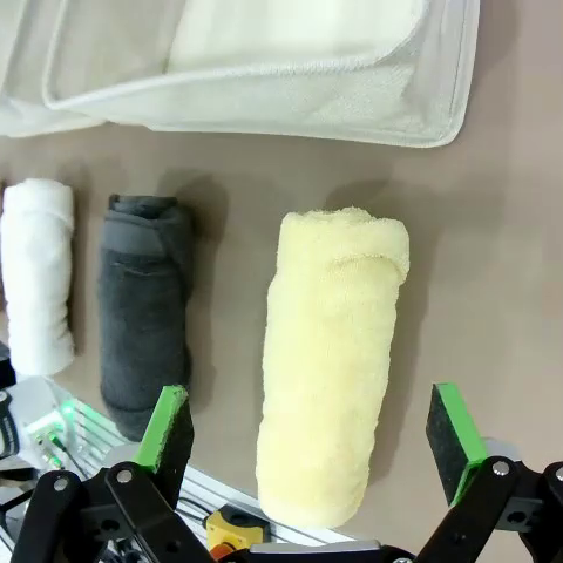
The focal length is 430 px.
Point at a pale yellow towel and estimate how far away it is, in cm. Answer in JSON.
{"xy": [329, 340], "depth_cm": 23.1}
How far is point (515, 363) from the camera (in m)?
0.256
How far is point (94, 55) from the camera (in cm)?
27.3
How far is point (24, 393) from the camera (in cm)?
68.1
